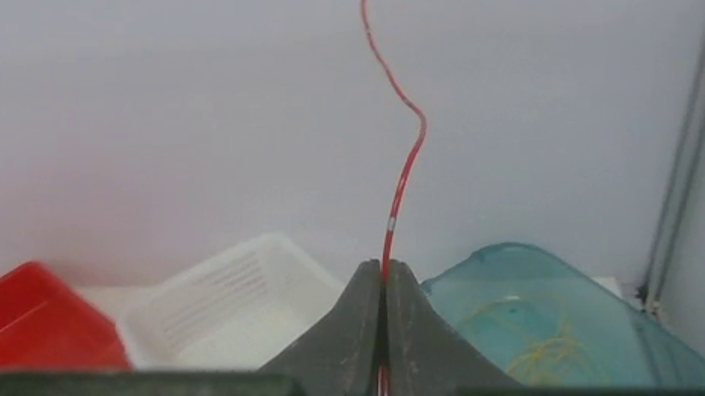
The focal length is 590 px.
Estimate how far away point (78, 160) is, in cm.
83.9
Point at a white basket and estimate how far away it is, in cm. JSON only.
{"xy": [225, 314], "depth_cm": 89.3}
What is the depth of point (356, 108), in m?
0.76
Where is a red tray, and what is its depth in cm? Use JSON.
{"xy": [26, 322], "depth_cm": 94.2}
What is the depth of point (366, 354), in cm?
9.2
